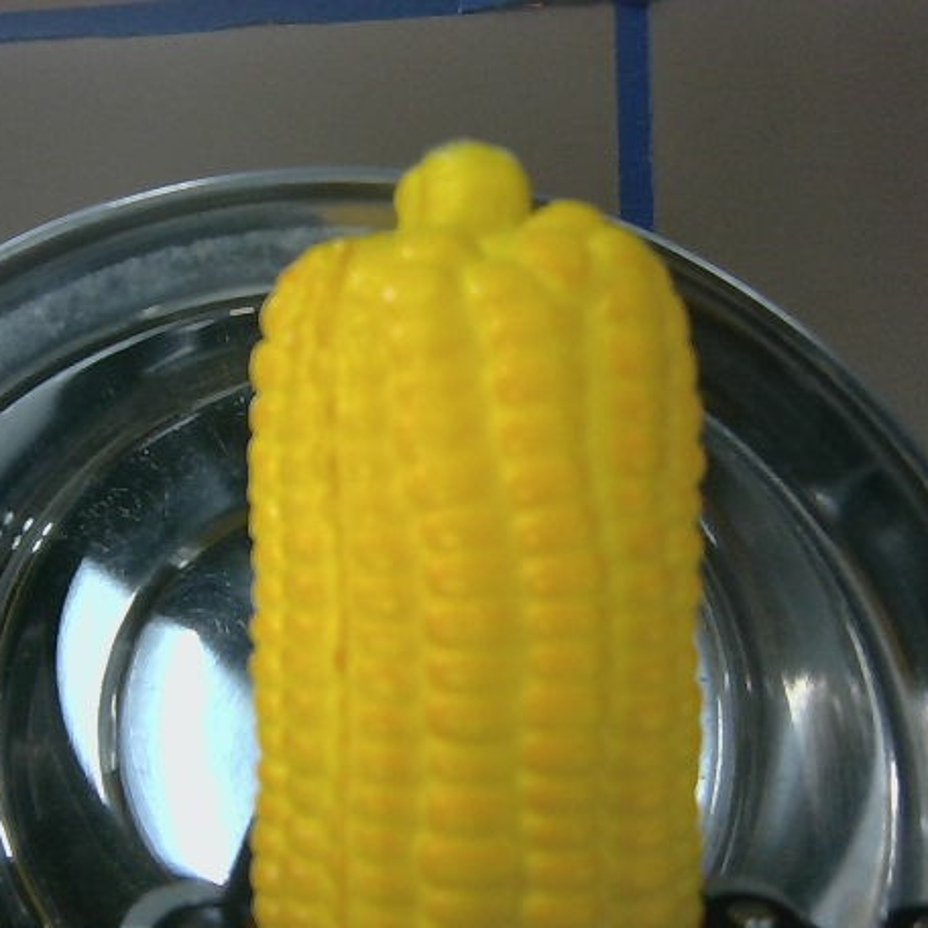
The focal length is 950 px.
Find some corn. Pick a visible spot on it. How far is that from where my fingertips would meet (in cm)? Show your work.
Where the fingertips would meet: at (434, 831), depth ≈ 16.0 cm
Corn: at (475, 456), depth ≈ 10.5 cm
Forward = object depth - fingertip depth = 10.5 - 16.0 = -5.5 cm
Right of the fingertips ≈ 0.0 cm
Down from the fingertips ≈ -6.2 cm
Total distance = √(forward² + right² + down²) = √((-5.5)² + 0.0² + (-6.2)²) = 8.3 cm
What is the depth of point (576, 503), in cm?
10.6
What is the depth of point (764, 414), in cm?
16.1
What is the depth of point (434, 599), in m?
0.104
